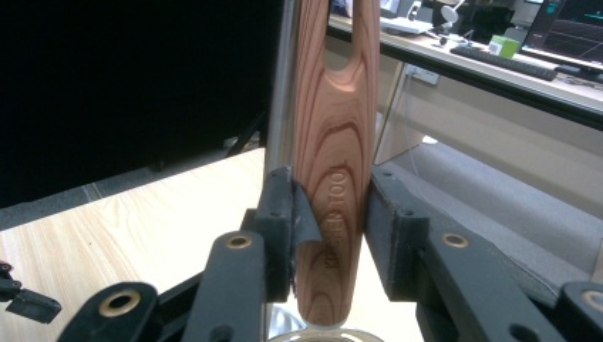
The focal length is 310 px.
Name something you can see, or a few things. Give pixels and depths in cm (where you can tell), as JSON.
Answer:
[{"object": "handle", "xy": [334, 128], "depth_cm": 8.6}, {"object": "pole", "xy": [283, 86]}]

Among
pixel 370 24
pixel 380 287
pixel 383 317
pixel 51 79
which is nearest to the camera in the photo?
pixel 370 24

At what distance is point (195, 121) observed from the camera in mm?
1347

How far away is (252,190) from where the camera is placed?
1.941 ft

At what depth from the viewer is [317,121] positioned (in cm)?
8.6

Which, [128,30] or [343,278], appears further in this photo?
[128,30]

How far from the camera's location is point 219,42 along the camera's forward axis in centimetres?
121.1

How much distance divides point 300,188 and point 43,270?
0.475 metres

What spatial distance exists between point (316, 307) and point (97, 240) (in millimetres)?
460

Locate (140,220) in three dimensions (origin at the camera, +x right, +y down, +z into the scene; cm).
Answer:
(-25.8, 7.9, 49.4)

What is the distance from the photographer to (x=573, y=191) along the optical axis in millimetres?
1264

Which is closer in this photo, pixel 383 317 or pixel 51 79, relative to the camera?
pixel 383 317

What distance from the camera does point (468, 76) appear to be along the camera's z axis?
98.2 cm

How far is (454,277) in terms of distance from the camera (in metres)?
0.058

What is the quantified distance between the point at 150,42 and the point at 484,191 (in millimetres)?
1917

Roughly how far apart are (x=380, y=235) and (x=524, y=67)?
1655mm

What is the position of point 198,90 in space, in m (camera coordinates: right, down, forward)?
(-0.422, -0.330, 1.270)

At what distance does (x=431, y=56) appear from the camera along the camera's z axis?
1064 millimetres
